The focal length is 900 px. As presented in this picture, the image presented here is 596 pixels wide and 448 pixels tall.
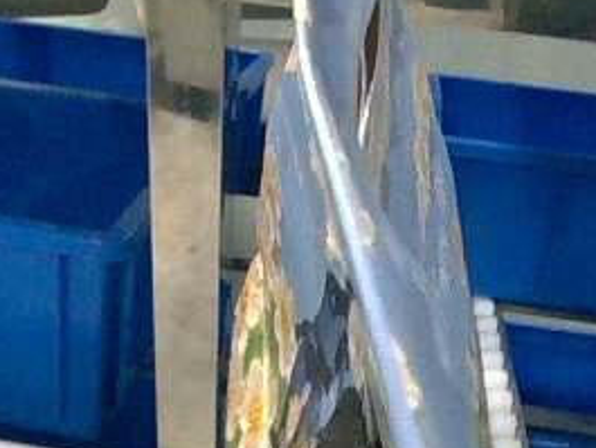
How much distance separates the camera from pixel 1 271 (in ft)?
1.96

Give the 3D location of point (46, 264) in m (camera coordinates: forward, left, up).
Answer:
(0.590, 0.165, -0.027)

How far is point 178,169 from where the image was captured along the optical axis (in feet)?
1.48

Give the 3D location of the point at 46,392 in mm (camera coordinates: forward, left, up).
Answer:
(634, 177, -119)

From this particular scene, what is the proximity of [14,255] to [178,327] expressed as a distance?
15.6cm

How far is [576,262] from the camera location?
898 millimetres

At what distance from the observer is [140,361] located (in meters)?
0.67

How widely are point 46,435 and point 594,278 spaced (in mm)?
546

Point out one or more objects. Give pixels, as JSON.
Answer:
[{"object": "daisy-printed bag", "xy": [338, 100]}]

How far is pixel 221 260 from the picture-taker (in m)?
0.48

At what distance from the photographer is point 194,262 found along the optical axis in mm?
477

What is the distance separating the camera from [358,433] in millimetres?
86

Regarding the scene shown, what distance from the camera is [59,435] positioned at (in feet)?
2.19
